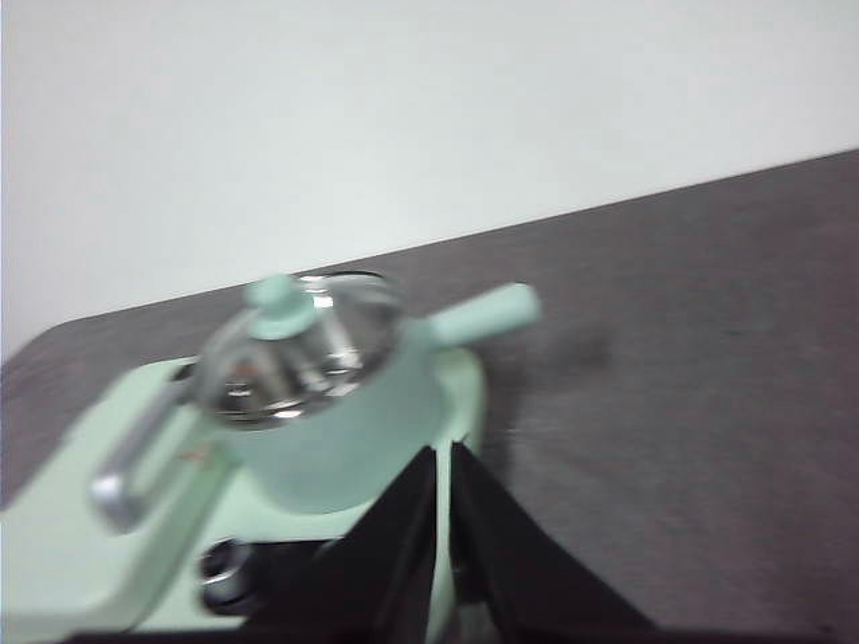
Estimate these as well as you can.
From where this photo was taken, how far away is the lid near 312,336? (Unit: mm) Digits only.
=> 388
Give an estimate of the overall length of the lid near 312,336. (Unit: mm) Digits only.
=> 147
